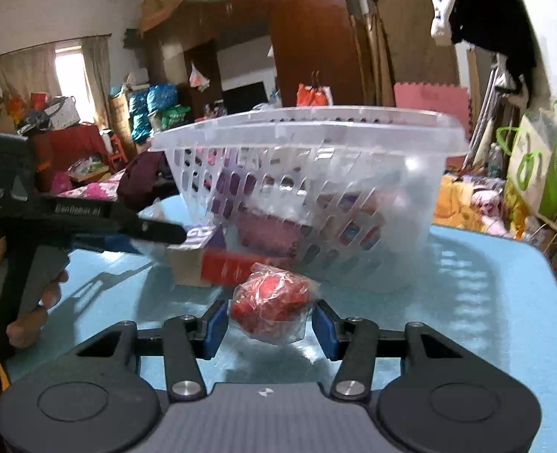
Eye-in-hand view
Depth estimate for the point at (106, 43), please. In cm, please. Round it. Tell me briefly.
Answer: Looks like 269 cm.
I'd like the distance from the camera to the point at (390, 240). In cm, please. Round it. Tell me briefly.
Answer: 18 cm from the camera.
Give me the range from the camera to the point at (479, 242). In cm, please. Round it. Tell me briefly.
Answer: Around 25 cm.
